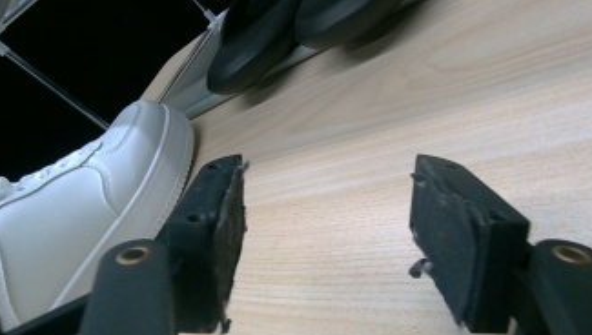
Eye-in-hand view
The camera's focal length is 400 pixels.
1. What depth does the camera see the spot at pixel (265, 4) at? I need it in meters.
It's roughly 0.345 m from the lens.
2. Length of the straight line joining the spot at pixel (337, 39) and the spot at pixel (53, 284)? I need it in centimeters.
approx 21.6 cm
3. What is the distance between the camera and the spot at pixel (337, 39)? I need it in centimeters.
21.5 cm.
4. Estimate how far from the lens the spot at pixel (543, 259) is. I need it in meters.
I'd say 0.065 m.
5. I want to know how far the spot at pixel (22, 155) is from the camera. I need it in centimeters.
117.5 cm from the camera.
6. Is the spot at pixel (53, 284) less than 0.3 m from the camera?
yes
